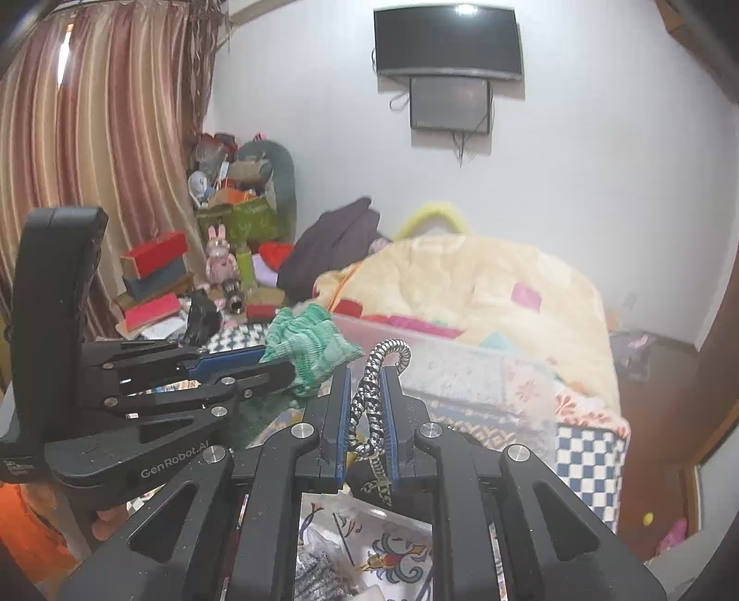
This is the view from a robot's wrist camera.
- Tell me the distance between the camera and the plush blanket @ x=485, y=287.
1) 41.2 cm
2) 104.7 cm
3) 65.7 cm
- 3)
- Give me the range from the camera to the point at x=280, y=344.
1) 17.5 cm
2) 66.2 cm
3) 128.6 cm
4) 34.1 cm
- 1)
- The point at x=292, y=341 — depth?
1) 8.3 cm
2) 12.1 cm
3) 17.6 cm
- 3)
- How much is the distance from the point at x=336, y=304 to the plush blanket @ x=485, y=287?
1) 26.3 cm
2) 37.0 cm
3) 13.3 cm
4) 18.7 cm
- 2)
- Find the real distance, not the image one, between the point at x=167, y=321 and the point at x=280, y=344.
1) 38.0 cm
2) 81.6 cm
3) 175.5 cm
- 2)
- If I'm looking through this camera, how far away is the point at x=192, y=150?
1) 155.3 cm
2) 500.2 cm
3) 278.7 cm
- 1)
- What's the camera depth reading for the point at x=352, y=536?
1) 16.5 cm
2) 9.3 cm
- 1)
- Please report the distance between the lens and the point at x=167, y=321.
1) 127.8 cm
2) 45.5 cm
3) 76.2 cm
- 3)
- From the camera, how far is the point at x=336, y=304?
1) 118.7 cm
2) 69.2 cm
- 2)
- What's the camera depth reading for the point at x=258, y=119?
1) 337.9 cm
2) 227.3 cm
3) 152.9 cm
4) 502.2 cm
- 3)
